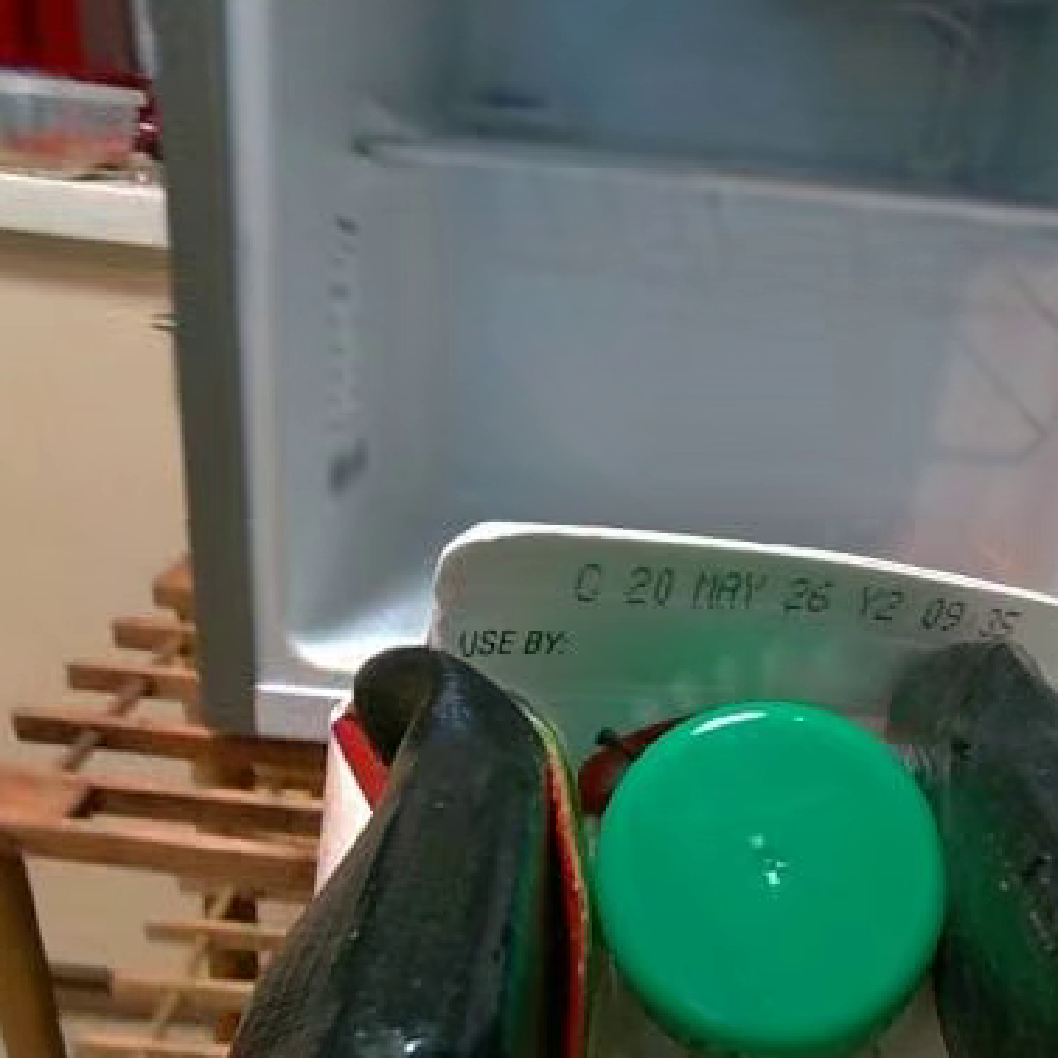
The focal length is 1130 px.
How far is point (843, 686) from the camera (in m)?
0.104
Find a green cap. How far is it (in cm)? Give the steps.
Location: (767, 891)
Edges: (691, 723), (855, 1052)
Size in pixels = sqrt((855 - 691)**2 + (1052 - 723)**2) = 368 px
Real size ~ 2.7 cm
Depth = focal length * real size / size in pixels = 1130 * 2.7 / 368 = 8.3 cm
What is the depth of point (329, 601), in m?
0.459
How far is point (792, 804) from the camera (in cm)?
8.5
